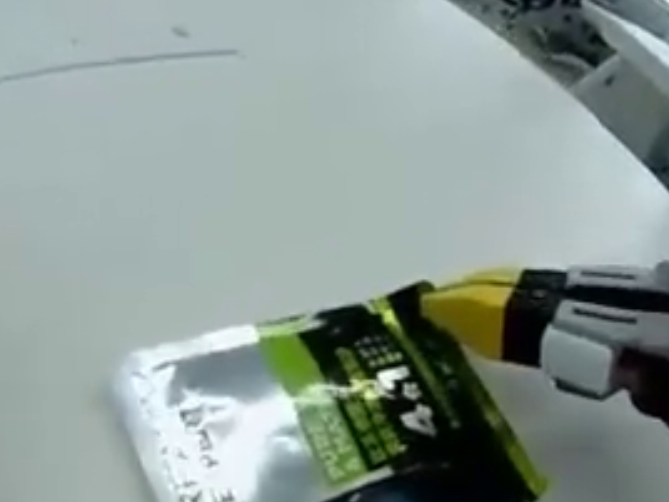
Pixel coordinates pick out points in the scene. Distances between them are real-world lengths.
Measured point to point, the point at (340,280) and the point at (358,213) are 2.1 inches apart.
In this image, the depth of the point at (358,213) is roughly 11.5 inches.
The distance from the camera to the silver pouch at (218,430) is 7.1 inches.
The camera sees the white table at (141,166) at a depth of 10.3 inches.
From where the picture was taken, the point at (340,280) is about 10.0 inches away.
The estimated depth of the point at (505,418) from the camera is 9.1 inches.
